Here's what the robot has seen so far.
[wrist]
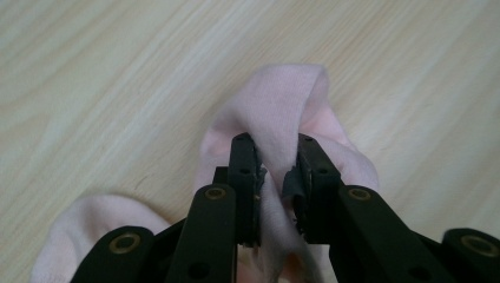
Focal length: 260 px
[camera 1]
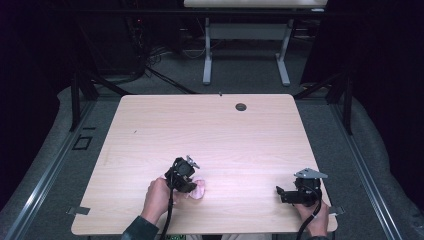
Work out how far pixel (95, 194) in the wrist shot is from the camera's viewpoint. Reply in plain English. The depth is 12.6 centimeters.
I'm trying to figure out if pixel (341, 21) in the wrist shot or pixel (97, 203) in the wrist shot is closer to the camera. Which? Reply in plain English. I'd say pixel (97, 203) in the wrist shot.
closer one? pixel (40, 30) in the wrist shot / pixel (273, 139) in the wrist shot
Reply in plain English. Pixel (273, 139) in the wrist shot is closer to the camera.
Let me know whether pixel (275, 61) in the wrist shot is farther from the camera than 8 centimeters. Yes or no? Yes.
